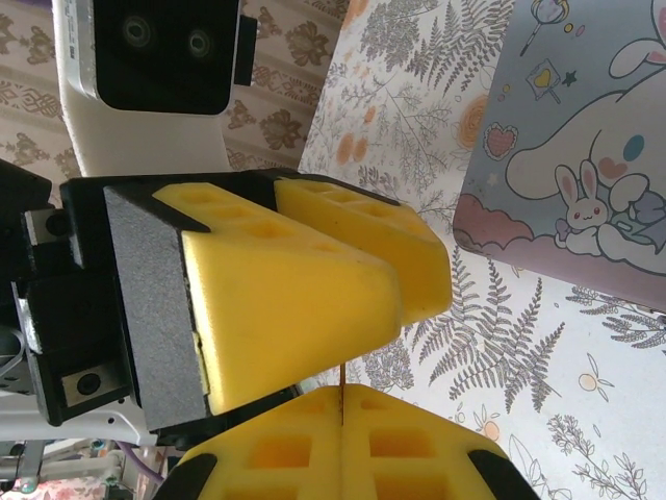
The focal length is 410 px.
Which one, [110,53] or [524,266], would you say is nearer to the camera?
[110,53]

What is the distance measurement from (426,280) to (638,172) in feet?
0.28

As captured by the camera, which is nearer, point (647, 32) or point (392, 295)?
point (392, 295)

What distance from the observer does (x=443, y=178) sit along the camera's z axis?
31.9cm

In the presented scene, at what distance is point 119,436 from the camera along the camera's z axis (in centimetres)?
37.7

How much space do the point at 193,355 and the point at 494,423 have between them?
218 mm

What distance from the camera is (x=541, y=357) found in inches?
8.64

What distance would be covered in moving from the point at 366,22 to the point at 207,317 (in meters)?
0.53

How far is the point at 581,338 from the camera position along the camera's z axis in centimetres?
20.3

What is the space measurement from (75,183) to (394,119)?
0.34m

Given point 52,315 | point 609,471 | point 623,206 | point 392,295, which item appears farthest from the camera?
point 609,471

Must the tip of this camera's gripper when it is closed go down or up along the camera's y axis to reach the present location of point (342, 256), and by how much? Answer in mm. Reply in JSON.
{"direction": "up", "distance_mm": 34}

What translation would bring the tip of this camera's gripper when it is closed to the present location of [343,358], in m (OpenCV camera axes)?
(0.000, -0.016, -0.020)

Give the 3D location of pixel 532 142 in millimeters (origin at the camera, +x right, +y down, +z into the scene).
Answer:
(78, -43, 161)

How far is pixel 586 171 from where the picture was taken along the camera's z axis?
139 millimetres

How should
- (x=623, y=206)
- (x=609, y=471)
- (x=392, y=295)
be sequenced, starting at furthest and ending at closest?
1. (x=609, y=471)
2. (x=623, y=206)
3. (x=392, y=295)

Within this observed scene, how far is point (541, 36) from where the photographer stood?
0.541 ft

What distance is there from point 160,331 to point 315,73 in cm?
66.8

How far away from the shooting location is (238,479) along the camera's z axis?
5.9cm

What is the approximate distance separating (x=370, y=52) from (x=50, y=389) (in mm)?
474

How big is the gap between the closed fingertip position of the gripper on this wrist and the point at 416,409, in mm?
22

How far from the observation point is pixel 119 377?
4.70 inches

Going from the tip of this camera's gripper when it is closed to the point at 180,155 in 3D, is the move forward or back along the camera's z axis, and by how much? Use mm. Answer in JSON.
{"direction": "forward", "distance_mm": 43}

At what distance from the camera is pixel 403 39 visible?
0.42 metres

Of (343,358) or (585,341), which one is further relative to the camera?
(585,341)

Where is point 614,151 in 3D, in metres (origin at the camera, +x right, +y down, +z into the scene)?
(0.091, -0.032, 0.131)

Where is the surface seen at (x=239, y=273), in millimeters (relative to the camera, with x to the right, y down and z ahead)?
(-17, 4, 70)
